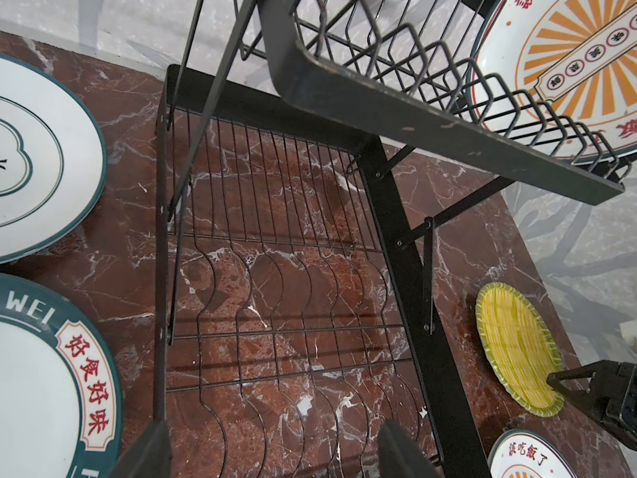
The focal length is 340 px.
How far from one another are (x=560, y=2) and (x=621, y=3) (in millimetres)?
40

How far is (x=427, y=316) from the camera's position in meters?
0.382

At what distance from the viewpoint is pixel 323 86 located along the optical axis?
0.396 ft

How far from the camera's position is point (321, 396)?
0.337m

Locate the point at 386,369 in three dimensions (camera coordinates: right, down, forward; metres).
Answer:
(0.075, 0.141, 0.399)

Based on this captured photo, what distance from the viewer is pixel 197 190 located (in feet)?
1.187

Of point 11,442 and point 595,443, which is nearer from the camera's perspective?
point 11,442

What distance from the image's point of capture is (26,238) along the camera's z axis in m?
0.237

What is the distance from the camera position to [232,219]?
370 mm

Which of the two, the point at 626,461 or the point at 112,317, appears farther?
the point at 626,461

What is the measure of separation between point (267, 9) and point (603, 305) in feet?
2.564

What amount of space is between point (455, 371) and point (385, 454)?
0.978 feet

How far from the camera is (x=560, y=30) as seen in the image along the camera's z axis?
295 millimetres

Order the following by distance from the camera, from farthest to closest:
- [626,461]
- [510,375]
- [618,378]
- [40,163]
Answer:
[626,461] → [510,375] → [618,378] → [40,163]

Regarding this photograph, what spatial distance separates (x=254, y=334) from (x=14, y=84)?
309 mm

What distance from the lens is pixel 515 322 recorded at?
569 mm

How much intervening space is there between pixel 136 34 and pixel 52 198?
9.29 inches

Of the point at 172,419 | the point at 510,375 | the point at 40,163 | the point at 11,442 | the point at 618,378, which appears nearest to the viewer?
the point at 11,442

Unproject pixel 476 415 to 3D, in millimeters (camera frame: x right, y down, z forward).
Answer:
(195, 208, 449)

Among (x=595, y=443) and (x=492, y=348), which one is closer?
(x=492, y=348)

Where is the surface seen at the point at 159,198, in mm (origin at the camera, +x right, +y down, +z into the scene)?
(-141, -33, 284)

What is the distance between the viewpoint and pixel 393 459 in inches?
3.34

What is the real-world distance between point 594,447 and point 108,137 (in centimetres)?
77.7
